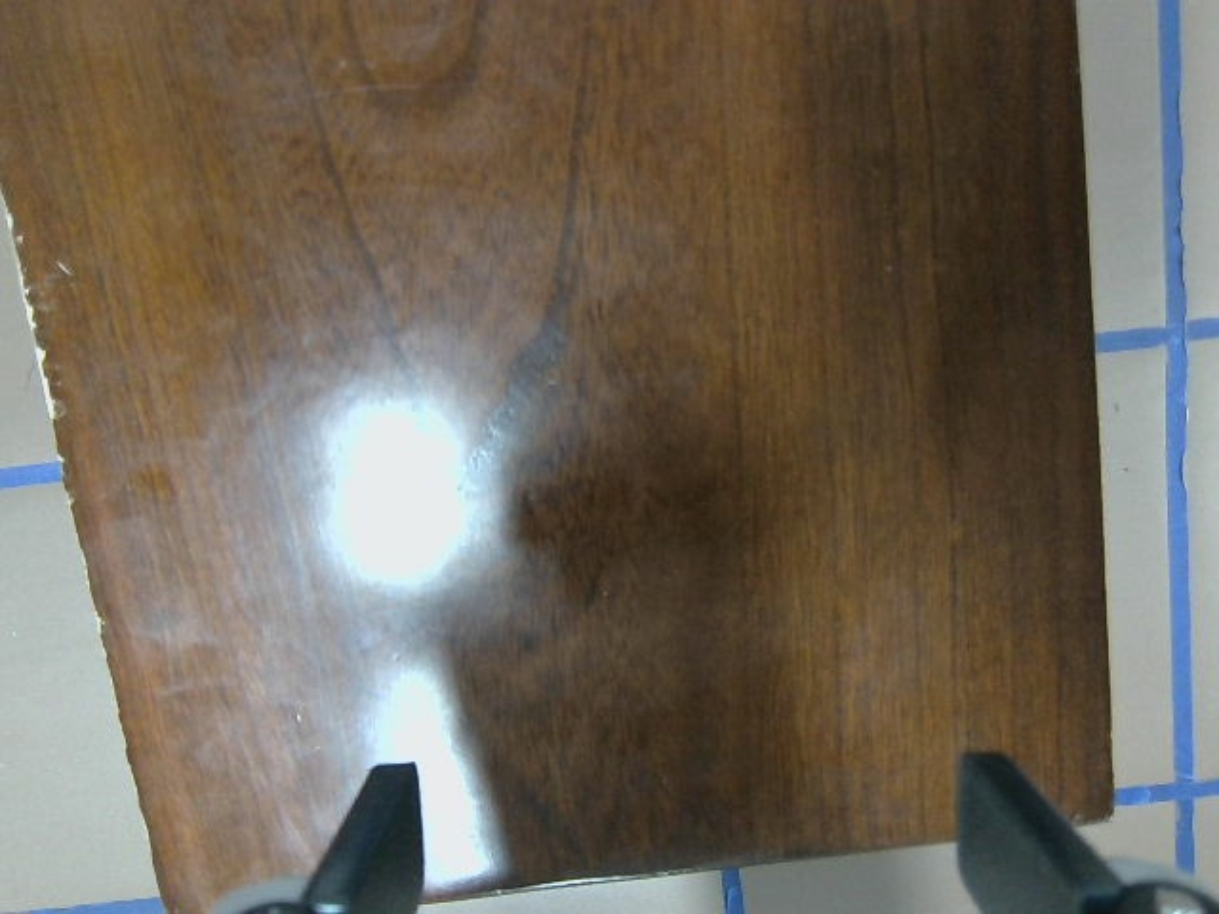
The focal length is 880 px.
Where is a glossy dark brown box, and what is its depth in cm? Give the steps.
Position in the image: (629, 381)
Edges: (65, 458), (1096, 408)
Span in pixels = √((1096 - 65)² + (458 - 408)²) = 1032 px
Actual span ≈ 25.5 cm
Distance = focal length · actual span / span in pixels = 880 · 25.5 / 1032 = 21.7 cm
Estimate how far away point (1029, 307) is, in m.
0.213
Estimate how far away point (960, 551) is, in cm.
22.2
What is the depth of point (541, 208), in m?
0.209
